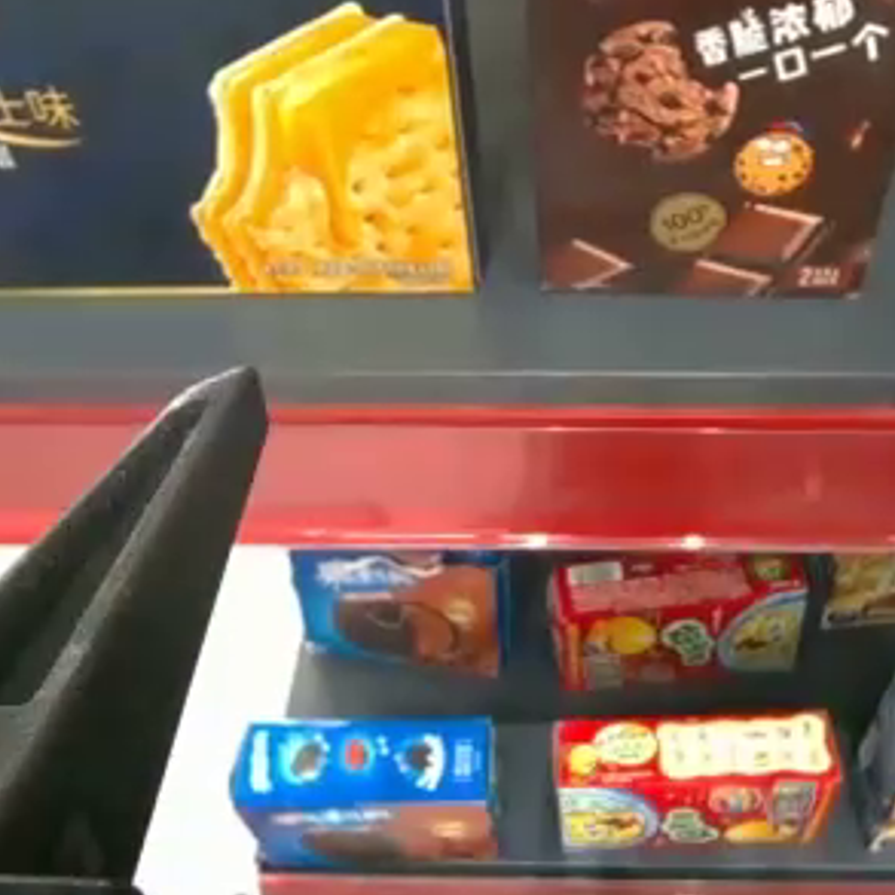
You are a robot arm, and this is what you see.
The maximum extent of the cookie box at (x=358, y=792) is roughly 5.5 in.
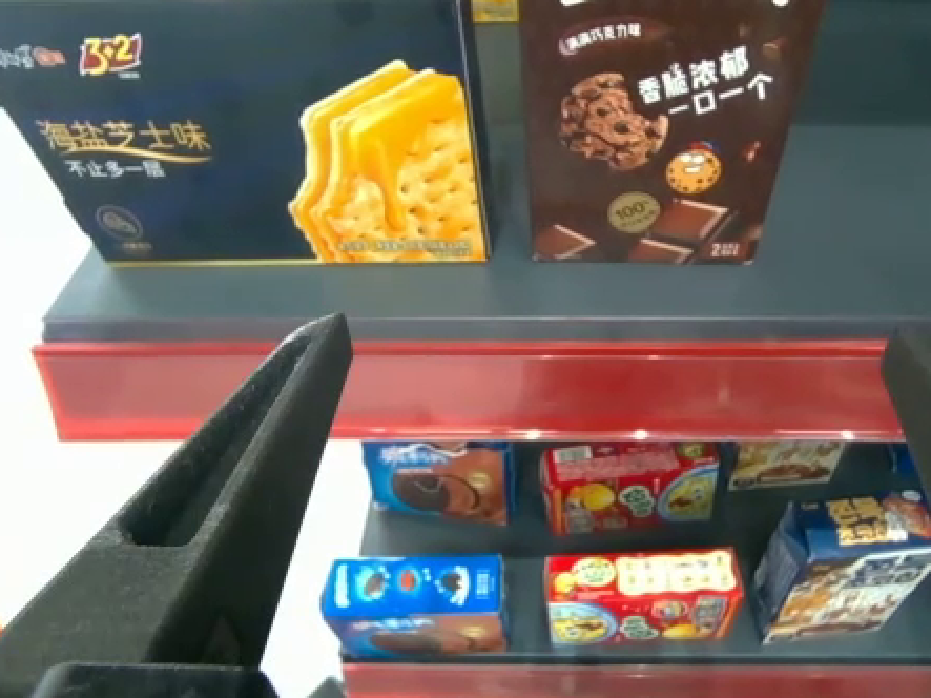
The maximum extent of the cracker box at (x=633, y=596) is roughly 6.0 in.
